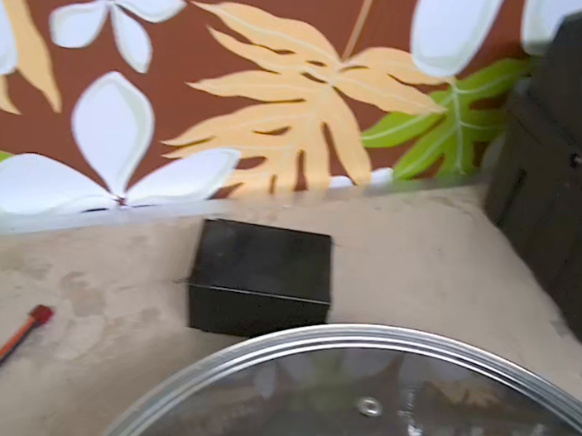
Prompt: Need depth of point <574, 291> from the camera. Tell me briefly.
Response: 44.2 cm or so.

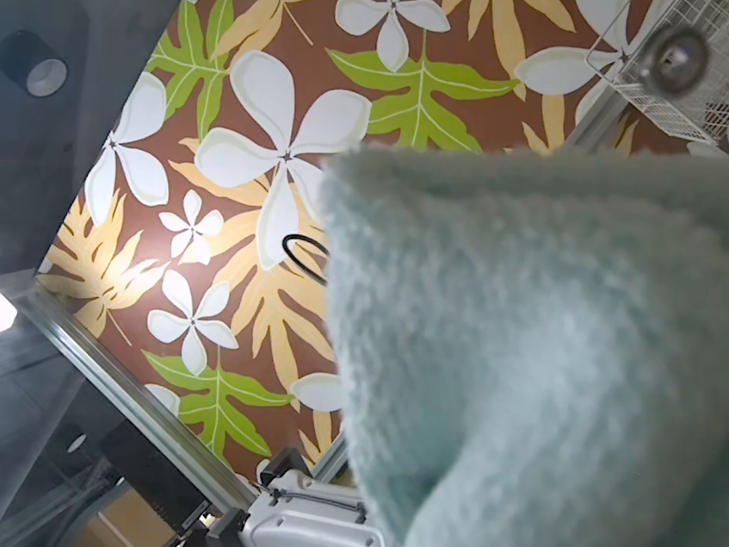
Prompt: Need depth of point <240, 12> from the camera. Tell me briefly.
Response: 80.4 cm or so.

